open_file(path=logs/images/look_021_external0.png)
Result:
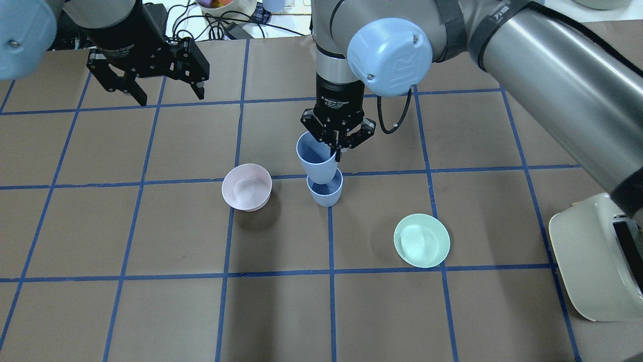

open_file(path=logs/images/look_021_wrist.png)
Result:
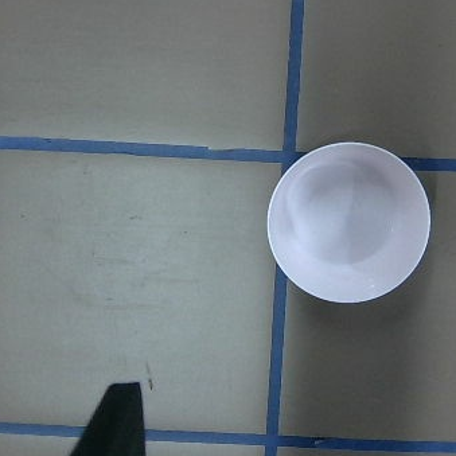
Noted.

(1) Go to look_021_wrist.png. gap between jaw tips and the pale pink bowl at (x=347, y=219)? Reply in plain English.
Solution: Approximately 0.341 metres.
